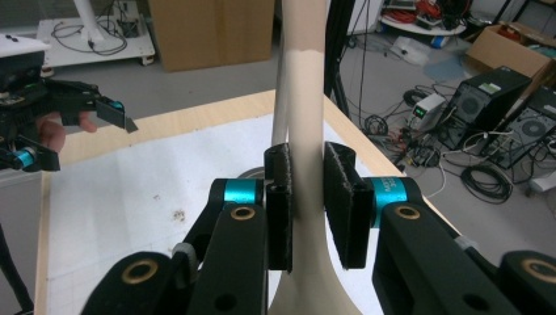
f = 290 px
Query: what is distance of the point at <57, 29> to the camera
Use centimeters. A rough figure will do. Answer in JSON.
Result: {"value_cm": 187}
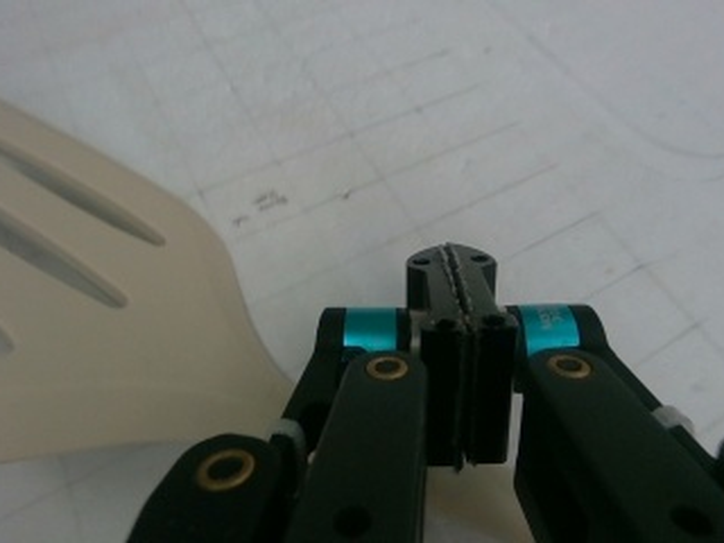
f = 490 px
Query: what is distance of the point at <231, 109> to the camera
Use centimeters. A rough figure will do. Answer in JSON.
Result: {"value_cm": 15}
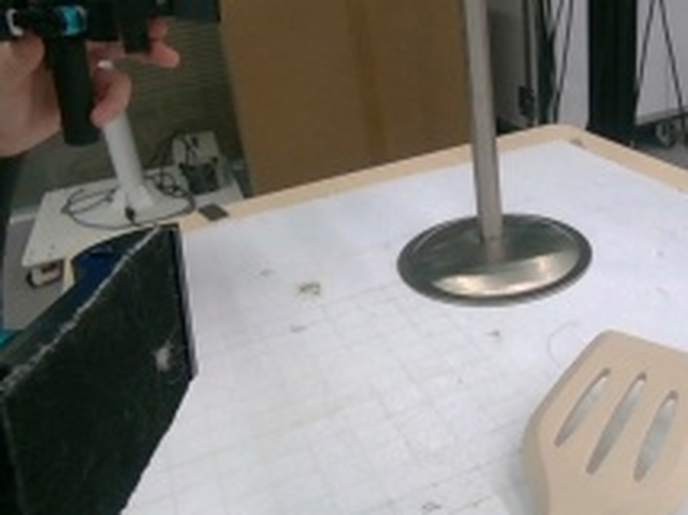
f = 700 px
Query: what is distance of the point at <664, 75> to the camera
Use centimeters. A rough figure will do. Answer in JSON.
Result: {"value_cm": 238}
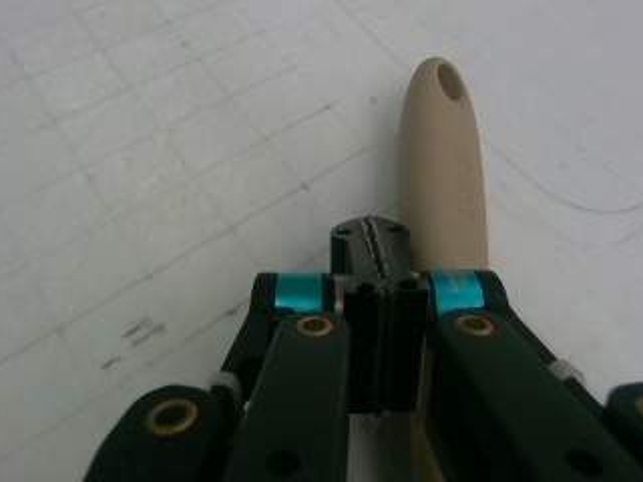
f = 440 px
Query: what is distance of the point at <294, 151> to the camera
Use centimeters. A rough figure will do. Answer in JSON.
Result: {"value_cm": 13}
